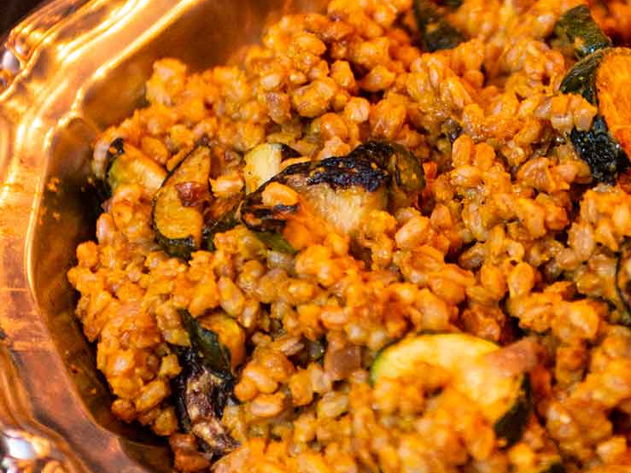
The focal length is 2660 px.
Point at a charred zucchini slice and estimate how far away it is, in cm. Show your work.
Position in the image: (335, 189)
Opposite edges: (239, 215), (420, 166)
Size in the image = sqrt((420 - 239)^2 + (215 - 166)^2) = 188 px
Actual size: about 4.4 cm
Depth = focal length * actual size / size in the image = 2660 * 4.4 / 188 = 62.3 cm
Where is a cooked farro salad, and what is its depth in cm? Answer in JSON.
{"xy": [506, 250], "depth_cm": 62.2}
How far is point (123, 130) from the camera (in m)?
0.66
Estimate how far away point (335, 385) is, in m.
0.61
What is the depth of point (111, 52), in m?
0.68
